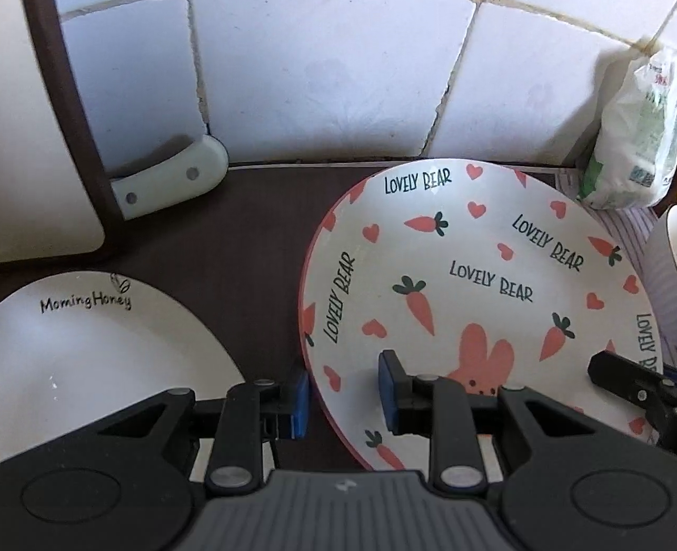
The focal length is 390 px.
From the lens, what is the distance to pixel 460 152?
0.276 m

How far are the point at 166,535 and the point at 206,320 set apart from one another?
0.525 ft

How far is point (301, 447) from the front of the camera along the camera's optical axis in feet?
0.575

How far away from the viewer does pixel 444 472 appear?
0.061 metres

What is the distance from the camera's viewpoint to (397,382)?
4.37 inches

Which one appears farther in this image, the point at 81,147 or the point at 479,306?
the point at 479,306

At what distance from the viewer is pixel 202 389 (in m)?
0.165

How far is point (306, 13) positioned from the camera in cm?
16.7

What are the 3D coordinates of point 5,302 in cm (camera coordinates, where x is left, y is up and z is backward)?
(18.2, -1.6, -15.7)

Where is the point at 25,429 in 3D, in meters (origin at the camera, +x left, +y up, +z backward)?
(0.171, -0.084, -0.151)

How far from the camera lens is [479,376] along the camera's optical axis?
0.573 ft

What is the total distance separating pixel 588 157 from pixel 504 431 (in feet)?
1.007

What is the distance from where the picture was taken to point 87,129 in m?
0.149

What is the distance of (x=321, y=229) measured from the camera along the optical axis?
0.565 feet

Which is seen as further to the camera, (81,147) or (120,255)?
(120,255)

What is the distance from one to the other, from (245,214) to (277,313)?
0.214 feet

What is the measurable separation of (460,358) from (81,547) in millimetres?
170

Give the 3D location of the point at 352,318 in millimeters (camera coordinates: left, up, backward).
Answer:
(-6, -18, -167)

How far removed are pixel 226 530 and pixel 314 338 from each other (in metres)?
0.103

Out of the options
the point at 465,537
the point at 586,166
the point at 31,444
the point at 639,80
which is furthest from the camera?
the point at 586,166

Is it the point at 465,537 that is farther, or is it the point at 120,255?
the point at 120,255

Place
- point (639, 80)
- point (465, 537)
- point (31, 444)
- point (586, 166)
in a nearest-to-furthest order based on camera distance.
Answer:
point (465, 537)
point (31, 444)
point (639, 80)
point (586, 166)

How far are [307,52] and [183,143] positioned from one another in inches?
3.84
